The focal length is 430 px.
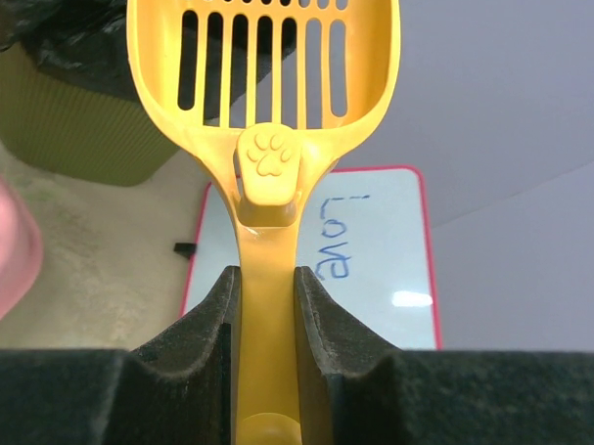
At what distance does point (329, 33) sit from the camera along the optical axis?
0.624 ft

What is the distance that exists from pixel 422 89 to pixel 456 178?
165 mm

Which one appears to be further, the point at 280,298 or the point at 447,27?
the point at 447,27

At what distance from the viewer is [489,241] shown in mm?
655

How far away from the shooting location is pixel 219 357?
0.071 meters

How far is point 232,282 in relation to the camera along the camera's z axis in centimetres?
11.9

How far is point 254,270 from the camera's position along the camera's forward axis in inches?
5.28

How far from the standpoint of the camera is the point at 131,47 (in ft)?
0.493

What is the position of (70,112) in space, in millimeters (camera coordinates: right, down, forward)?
(-214, -104, 391)

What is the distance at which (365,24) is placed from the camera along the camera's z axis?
18.6 centimetres

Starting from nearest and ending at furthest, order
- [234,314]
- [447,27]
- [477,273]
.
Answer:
[234,314], [447,27], [477,273]

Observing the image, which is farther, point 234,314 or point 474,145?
point 474,145

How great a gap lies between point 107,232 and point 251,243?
0.440 m

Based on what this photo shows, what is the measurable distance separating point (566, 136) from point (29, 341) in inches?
27.71

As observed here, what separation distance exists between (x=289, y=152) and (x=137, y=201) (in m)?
0.479

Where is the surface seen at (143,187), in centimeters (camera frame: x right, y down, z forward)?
(-21.1, -4.8, 57.1)

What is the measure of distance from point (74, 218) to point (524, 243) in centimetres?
59.3

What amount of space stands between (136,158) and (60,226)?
4.74 inches

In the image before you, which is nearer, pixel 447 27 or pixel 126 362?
pixel 126 362

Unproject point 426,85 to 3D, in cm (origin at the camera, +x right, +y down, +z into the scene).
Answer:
(17.7, -18.9, 60.0)

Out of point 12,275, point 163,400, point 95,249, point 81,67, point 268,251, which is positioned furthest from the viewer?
point 95,249

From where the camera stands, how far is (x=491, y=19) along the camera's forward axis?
0.520 m

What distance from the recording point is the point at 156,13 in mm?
167
